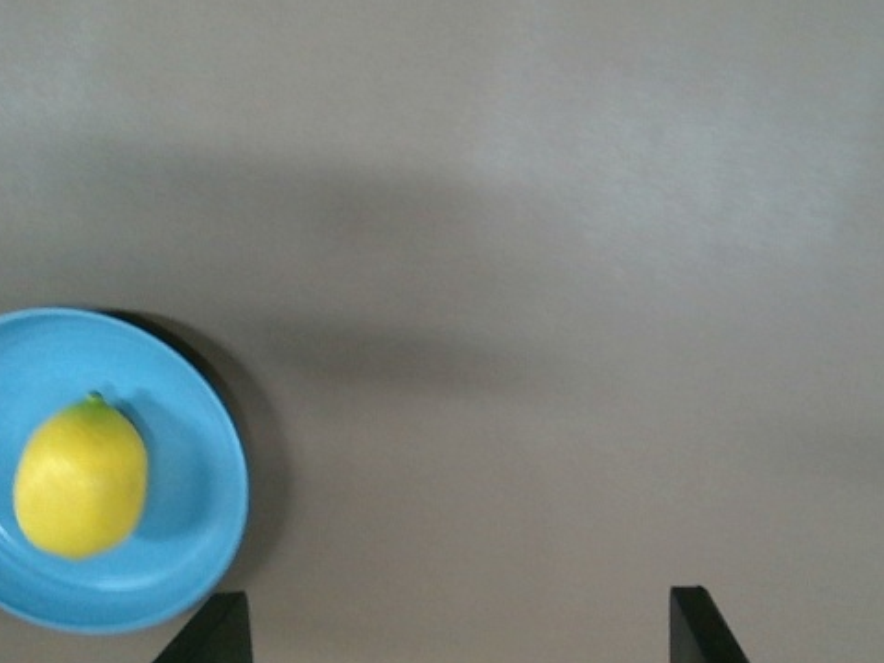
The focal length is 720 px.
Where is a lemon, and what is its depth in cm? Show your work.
Pixel: (81, 483)
Endpoints: (47, 420), (113, 545)
Span in pixels = √((113 − 47)² + (545 − 420)²) = 141 px
Actual span ≈ 7.7 cm
Depth = focal length × actual span ÷ span in pixels = 720 × 7.7 ÷ 141 = 39.3 cm
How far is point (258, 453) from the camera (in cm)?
43.1
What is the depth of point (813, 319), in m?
0.41
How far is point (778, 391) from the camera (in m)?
0.42
